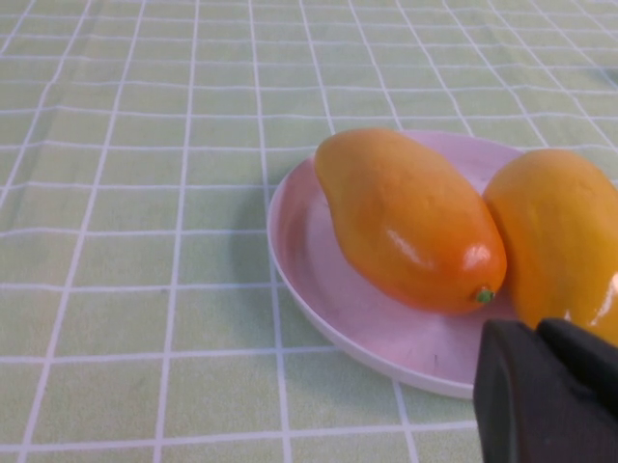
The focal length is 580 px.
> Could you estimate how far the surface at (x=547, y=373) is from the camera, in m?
Around 0.088 m.
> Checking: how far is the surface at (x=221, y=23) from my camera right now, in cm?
The camera is 51.9 cm from the surface at (x=221, y=23).
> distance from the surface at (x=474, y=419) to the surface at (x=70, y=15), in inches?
About 18.5 in apart.
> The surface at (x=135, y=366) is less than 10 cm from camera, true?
No
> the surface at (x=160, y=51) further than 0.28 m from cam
Yes
